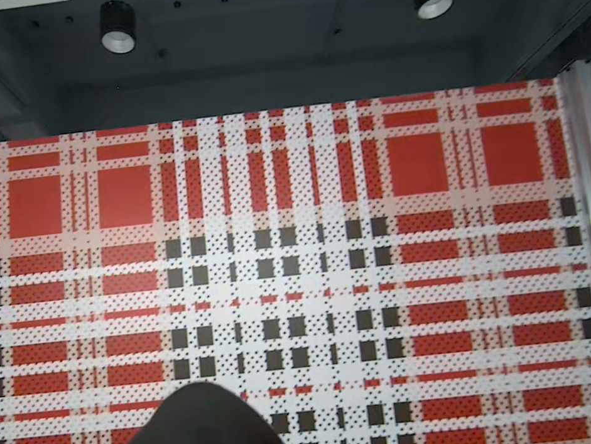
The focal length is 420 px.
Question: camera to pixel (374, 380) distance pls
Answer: 49.0 centimetres

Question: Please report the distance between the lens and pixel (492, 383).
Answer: 50.5 centimetres

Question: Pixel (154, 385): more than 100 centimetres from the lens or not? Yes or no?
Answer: No

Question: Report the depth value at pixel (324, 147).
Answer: 53.9 centimetres

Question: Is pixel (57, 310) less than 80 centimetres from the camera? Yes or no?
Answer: Yes

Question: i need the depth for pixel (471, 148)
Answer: 55.9 centimetres

